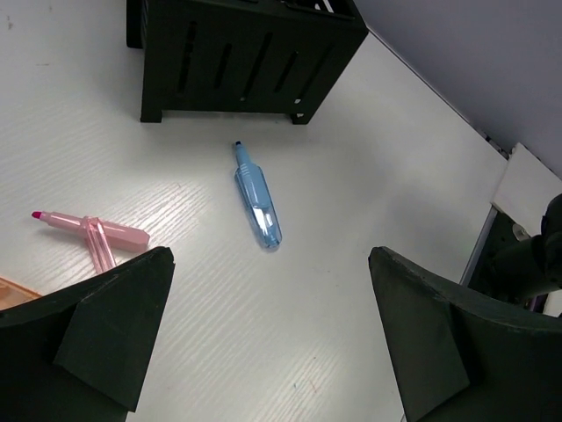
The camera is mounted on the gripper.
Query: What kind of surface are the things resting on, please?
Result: They are resting on a smooth, whitish-grey flat surface.
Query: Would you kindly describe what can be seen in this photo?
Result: A blue, bottle-shaped item with a dark tip lies near the middle, and a pink marker with a magenta tip lies to the left with another pink piece across it. A black slotted box stands at the top, and part of an orange object shows at the left edge. Two dark gripper fingers reach in from the bottom corners, and a dark object is partly visible at the right.
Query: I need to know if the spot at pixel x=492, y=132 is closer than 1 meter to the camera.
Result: Yes.
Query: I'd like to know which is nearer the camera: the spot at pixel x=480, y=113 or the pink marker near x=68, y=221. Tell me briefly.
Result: The pink marker near x=68, y=221, it seems.
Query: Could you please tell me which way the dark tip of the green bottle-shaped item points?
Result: The bottle-shaped item is actually blue, not green, and its dark tip points toward the top of the photo.
